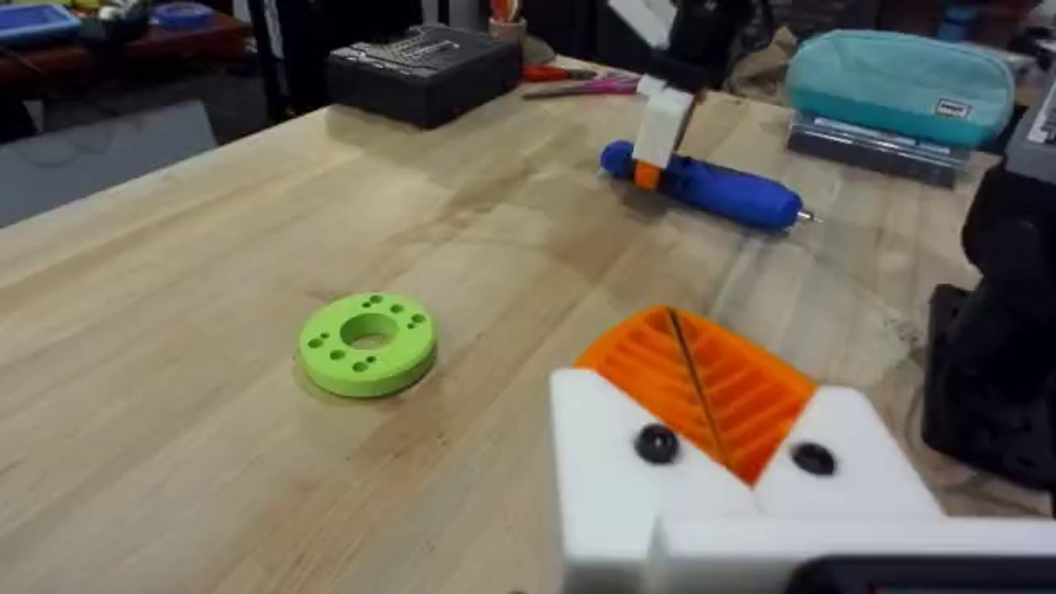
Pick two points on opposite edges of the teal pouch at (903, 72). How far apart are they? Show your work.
Physical span ≈ 11.0 cm
Edge pixels: (892, 131), (910, 35)
Apparent span = sqrt((910 - 892)^2 + (131 - 35)^2) = 98 px
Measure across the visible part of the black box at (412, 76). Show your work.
Physical span ≈ 26.0 cm
Edge pixels: (327, 76), (518, 76)
Apparent span = 518 - 327 = 191 px
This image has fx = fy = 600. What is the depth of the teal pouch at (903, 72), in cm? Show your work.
Distance = focal length * physical span / apparent span = 600 * 11.0 / 98 = 67.3 cm
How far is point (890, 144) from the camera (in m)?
0.697
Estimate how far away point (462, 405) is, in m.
0.384
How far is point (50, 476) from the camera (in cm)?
32.6
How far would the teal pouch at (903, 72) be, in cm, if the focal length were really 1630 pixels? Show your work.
Distance = focal length * physical span / apparent span = 1630 * 11.0 / 98 = 183.0 cm
